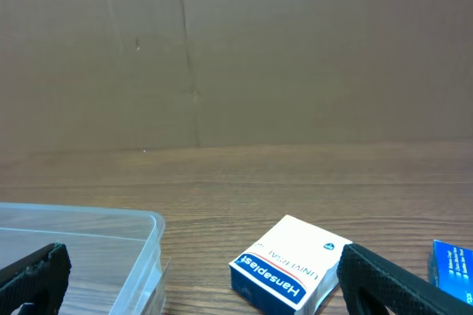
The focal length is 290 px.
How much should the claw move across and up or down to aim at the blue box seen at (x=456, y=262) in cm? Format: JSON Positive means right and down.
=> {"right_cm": 24.4, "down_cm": 13.2}
